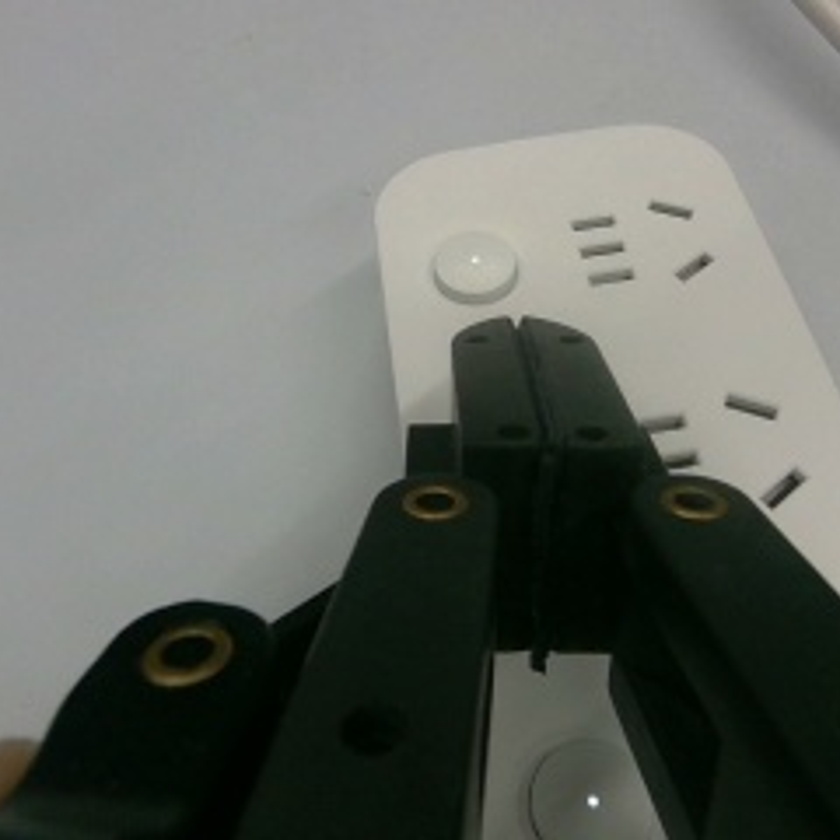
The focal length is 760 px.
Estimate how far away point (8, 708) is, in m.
0.132
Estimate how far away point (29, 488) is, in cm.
15.4
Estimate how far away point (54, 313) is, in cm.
17.9
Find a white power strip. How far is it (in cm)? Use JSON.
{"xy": [631, 334], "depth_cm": 12.6}
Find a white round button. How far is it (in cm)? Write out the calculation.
Location: (477, 271)
Endpoints: (432, 267), (516, 267)
Apparent span = 516 - 432 = 84 px
Physical span: about 1.5 cm
Distance = focal length * physical span / apparent span = 760 * 1.5 / 84 = 13.6 cm
